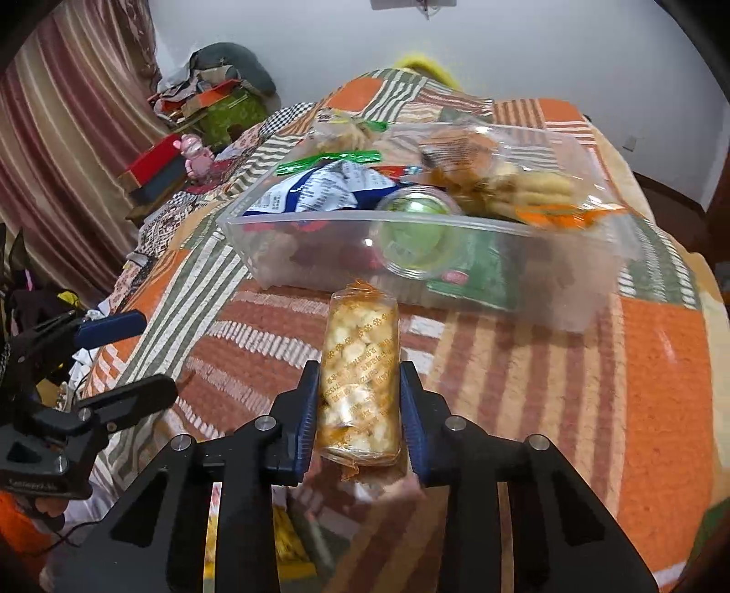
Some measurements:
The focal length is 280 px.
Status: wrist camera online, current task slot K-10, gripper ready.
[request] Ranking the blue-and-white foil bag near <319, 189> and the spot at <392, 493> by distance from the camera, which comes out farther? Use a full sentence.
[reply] Of the blue-and-white foil bag near <319, 189> and the spot at <392, 493>, the more distant from the viewpoint is the blue-and-white foil bag near <319, 189>.
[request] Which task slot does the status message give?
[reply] The status message gives task slot K-10.
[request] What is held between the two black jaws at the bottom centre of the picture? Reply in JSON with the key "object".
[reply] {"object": "clear packet of pale, round snack pieces"}
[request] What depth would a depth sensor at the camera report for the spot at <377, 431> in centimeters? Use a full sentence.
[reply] The z-distance from the camera to the spot at <377, 431> is 9.1cm.
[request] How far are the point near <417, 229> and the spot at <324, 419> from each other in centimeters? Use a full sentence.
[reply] As the crow flies, the point near <417, 229> to the spot at <324, 419> is 9.1cm.
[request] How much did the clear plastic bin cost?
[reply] The photo can't show what the bin cost, so I can't tell.
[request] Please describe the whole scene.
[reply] A black gripper holds up a clear packet of pale snack pieces over a patterned cloth in orange, brown, green and white. Behind it is a clear plastic bin filled with packaged items, and a second black gripper shows at the left edge. In the background are a striped curtain, a pile of assorted things with a pink toy, and a plain pale wall.
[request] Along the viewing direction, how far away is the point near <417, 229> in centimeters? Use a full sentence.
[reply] The z-distance from the camera to the point near <417, 229> is 12.5cm.
